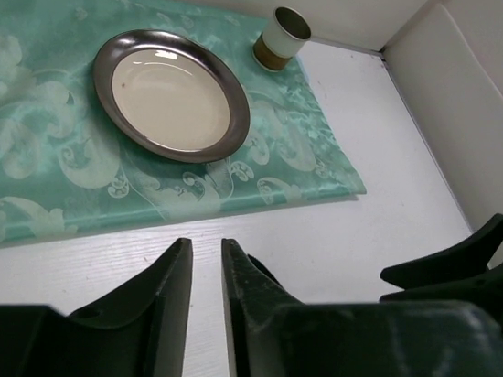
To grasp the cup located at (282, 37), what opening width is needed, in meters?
0.068 meters
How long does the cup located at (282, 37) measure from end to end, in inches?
4.1 inches
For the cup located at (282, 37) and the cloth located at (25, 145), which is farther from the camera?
the cup
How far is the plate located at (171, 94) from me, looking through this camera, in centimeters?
50.4 centimeters
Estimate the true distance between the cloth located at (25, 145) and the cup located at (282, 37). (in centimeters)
42.6 centimeters
